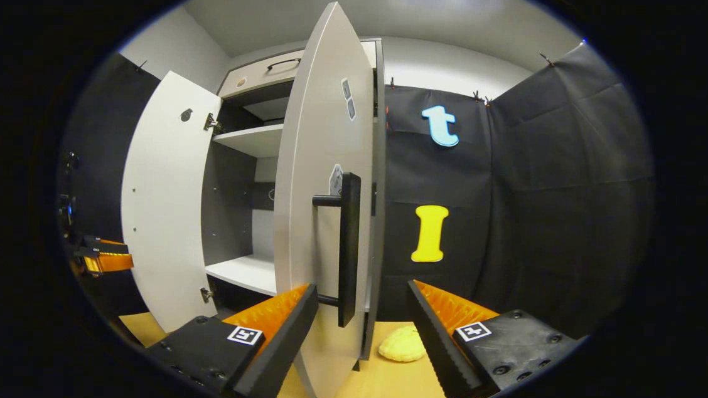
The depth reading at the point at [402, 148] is 908 mm.
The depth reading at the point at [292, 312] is 97 mm.
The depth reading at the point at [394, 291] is 890 mm.
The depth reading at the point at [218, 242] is 508 mm.
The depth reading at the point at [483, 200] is 861 mm.
